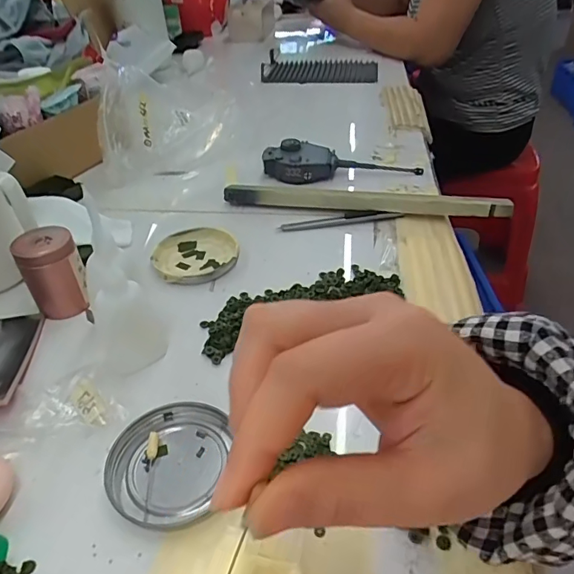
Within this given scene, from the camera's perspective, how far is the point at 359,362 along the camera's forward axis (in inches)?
5.37

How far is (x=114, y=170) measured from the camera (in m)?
0.594

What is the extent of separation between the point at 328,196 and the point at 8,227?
297 millimetres

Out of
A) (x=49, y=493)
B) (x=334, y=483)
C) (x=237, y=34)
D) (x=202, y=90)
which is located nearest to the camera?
(x=334, y=483)

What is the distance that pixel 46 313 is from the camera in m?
0.398

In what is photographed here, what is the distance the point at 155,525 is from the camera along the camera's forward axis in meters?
0.261

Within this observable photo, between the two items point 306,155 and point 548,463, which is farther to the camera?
point 306,155

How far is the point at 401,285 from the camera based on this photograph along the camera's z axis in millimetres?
409

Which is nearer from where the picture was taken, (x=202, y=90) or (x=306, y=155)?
(x=306, y=155)

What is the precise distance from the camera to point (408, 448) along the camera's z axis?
0.490 ft

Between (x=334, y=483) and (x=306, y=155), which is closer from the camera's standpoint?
(x=334, y=483)

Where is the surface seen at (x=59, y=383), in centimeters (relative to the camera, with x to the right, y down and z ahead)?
(-16.0, 6.8, 33.8)

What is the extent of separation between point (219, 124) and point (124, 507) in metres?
0.513

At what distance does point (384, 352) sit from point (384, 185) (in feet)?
1.565

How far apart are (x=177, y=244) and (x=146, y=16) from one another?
688 mm

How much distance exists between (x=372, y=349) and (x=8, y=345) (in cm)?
33.0

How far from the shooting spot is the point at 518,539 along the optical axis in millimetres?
179

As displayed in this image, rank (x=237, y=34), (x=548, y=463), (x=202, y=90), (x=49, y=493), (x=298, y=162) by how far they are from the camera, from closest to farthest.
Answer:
1. (x=548, y=463)
2. (x=49, y=493)
3. (x=298, y=162)
4. (x=202, y=90)
5. (x=237, y=34)

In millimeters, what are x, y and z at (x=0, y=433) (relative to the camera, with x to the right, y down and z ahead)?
(-183, 94, 307)

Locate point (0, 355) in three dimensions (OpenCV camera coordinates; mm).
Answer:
(-211, 51, 355)

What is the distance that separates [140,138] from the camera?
23.62 inches

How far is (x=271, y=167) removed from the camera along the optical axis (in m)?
0.576

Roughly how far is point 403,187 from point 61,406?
425 millimetres
